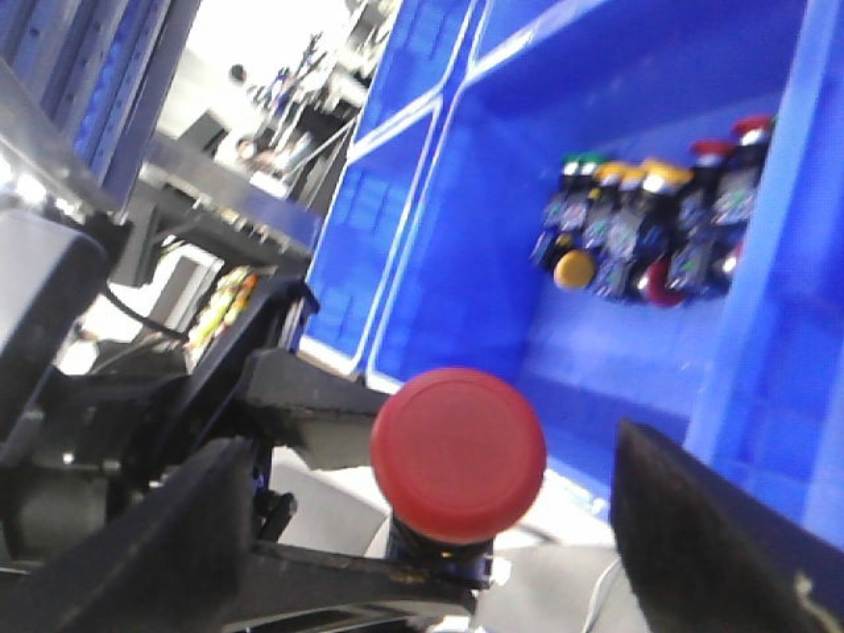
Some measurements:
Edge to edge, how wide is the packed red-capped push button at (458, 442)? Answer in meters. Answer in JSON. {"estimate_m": 0.034}
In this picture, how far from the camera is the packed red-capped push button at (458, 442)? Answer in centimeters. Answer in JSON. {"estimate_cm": 13.1}
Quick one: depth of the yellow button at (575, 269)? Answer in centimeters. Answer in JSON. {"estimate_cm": 61.3}
